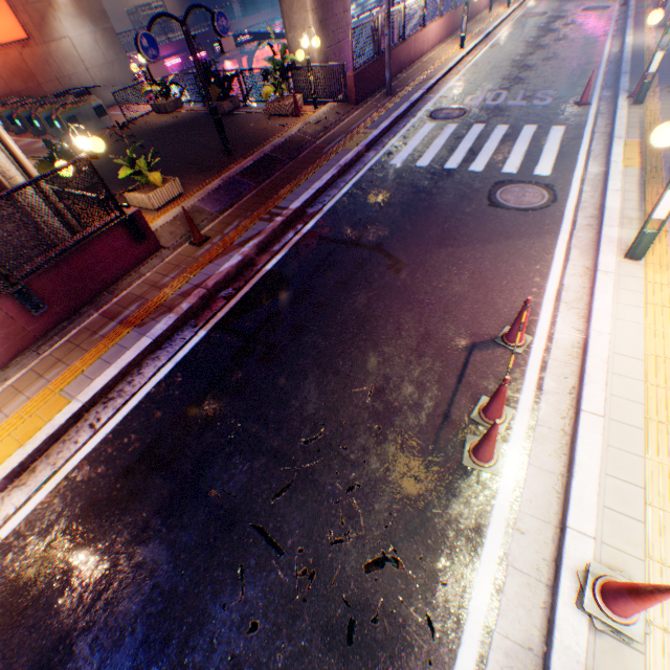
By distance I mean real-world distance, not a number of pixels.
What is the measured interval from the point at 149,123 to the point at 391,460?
18.1 meters

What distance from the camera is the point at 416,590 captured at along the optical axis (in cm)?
323

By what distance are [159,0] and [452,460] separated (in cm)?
6561

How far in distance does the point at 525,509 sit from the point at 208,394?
435 cm

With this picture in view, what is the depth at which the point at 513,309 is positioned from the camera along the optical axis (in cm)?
539

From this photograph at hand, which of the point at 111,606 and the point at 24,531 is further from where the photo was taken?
the point at 24,531

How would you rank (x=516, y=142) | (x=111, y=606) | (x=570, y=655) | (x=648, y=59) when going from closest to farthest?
(x=570, y=655) → (x=111, y=606) → (x=516, y=142) → (x=648, y=59)

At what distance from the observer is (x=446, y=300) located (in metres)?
5.72

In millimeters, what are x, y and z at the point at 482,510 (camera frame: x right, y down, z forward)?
(1580, 1884, 3600)

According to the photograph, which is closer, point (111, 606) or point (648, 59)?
point (111, 606)

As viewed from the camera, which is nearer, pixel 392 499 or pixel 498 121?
pixel 392 499

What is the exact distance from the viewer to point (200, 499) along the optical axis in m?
4.09

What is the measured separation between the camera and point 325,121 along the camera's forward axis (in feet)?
38.8

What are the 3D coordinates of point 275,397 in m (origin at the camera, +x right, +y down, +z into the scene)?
(-0.87, 0.92, 4.92)

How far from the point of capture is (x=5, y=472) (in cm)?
448

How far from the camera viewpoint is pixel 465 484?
379 cm

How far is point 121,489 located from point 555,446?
17.6ft

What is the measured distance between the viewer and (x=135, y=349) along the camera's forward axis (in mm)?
5711

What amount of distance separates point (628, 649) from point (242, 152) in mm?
12909

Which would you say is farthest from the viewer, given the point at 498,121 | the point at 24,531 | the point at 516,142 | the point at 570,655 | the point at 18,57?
the point at 18,57

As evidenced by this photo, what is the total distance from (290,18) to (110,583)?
16531 millimetres

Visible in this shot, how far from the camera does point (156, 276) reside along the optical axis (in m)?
7.09

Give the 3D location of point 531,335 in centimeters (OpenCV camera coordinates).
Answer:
(293, 1, 500)
